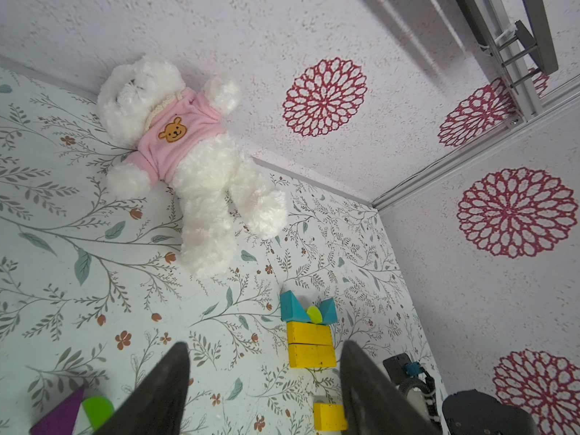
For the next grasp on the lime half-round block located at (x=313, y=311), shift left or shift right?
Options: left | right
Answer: right
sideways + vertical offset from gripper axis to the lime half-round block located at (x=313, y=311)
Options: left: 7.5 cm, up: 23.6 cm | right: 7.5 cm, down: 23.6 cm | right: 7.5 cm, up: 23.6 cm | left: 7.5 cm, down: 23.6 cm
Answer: right: 7.5 cm, down: 23.6 cm
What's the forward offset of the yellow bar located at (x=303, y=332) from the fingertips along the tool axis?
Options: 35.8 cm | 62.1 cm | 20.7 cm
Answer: 20.7 cm
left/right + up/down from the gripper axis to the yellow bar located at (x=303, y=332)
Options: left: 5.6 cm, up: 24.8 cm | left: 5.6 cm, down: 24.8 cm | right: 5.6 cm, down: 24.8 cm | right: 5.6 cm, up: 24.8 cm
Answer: right: 5.6 cm, down: 24.8 cm
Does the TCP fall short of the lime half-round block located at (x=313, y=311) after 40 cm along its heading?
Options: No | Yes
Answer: No
